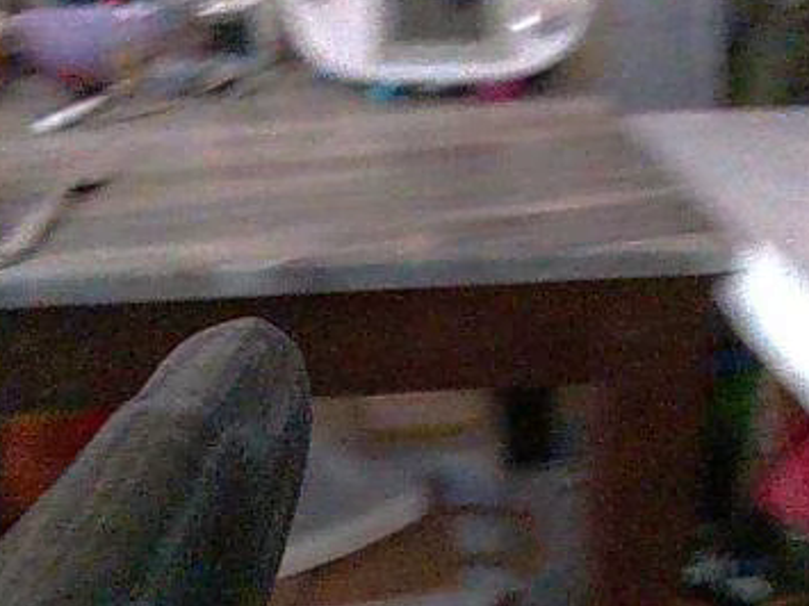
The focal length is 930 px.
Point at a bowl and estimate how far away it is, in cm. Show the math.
Location: (80, 46)
Endpoints: (22, 49), (156, 43)
Span in the image = √((156 − 22)² + (49 − 43)²) = 134 px
Real span ≈ 11.8 cm
Distance from the camera = focal length × real span ÷ span in the image = 930 × 11.8 ÷ 134 = 81.9 cm
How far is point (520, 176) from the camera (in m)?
0.55
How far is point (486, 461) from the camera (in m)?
1.00
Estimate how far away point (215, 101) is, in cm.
74.9
